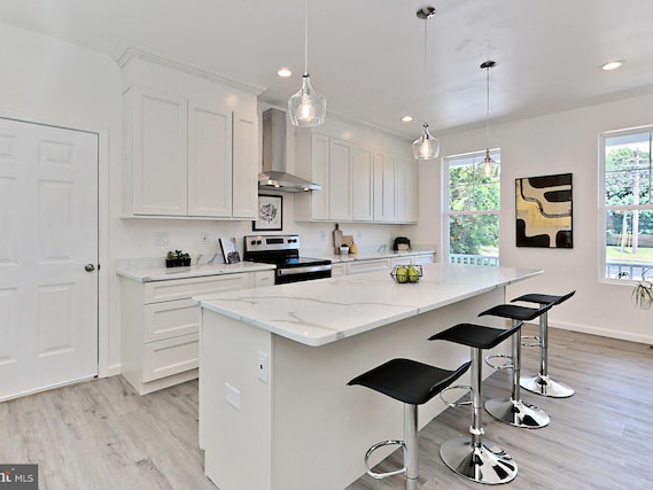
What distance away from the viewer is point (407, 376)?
4.81 feet

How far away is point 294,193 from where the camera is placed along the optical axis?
4503mm

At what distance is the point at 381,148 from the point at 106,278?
3.97m

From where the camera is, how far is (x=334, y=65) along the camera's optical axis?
321 cm

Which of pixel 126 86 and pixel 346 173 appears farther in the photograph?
pixel 346 173

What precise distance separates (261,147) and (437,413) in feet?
10.6

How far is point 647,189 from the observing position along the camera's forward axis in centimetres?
403

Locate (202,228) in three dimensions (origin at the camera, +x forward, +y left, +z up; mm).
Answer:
(3619, 1275, 166)

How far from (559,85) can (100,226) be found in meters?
4.66

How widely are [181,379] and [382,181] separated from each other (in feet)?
12.4

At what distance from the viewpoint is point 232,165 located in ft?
11.5

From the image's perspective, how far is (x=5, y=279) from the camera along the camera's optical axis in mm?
2621

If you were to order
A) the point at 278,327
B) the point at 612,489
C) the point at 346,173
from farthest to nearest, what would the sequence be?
the point at 346,173, the point at 612,489, the point at 278,327

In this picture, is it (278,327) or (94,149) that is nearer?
(278,327)

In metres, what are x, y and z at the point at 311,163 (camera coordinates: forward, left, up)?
(4.36, 0.19, 1.01)

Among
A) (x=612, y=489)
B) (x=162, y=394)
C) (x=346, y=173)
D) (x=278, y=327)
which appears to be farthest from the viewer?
(x=346, y=173)

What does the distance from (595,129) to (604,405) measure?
3.33 metres

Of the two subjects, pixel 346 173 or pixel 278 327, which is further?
pixel 346 173

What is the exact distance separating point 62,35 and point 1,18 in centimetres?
35

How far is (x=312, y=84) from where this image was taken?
142 inches

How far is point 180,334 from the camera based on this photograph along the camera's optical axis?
9.46 ft

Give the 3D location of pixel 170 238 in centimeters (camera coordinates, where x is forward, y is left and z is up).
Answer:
(340, 151, 7)

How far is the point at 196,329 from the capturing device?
298 cm
